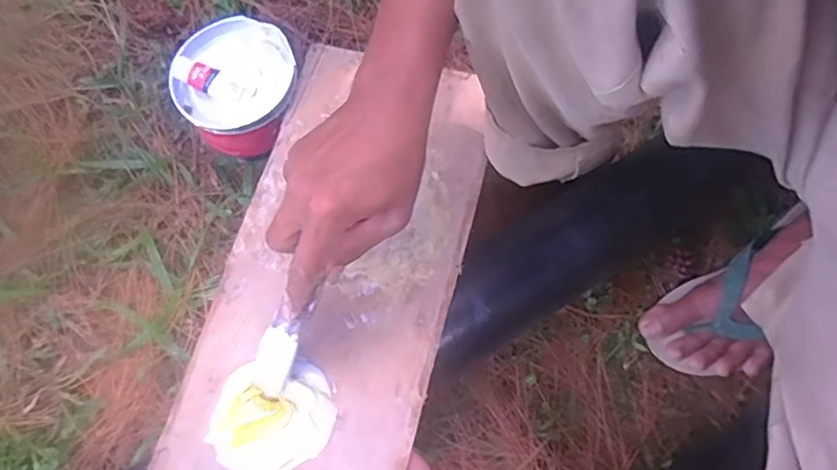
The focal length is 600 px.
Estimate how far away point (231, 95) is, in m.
0.594
